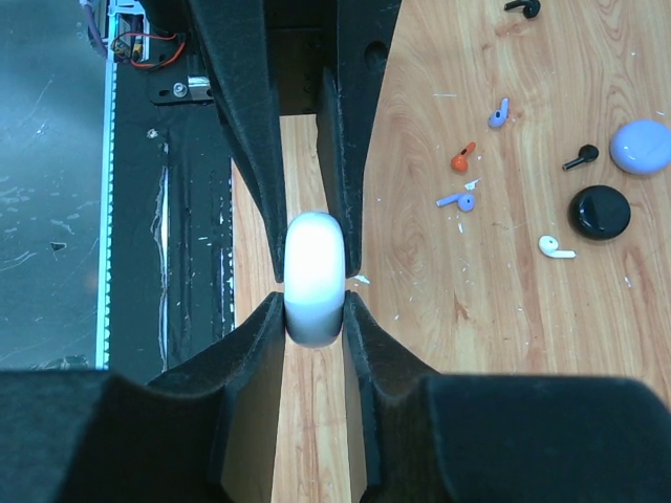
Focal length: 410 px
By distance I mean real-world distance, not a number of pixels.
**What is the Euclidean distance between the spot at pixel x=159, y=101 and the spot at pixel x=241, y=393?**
40.2cm.

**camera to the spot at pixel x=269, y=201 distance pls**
14.2cm.

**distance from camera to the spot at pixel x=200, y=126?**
40.1cm.

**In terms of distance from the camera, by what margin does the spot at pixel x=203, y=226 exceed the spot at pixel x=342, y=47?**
26.3cm.

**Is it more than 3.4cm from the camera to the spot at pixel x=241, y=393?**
Yes.

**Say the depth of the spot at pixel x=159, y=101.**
40.3cm.

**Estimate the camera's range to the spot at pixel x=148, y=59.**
41.2cm.

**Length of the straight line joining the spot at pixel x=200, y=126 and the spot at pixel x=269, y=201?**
30.0cm.

